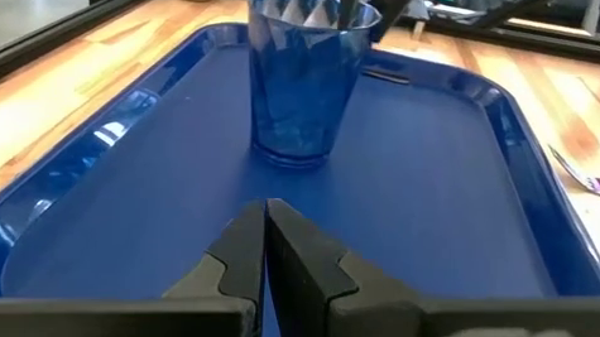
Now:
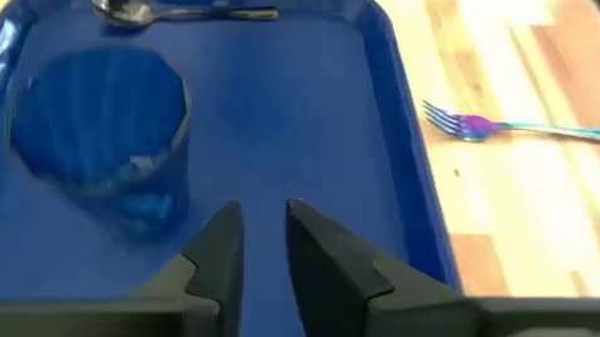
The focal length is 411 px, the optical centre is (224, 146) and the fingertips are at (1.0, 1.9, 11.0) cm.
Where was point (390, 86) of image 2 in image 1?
[518, 147]
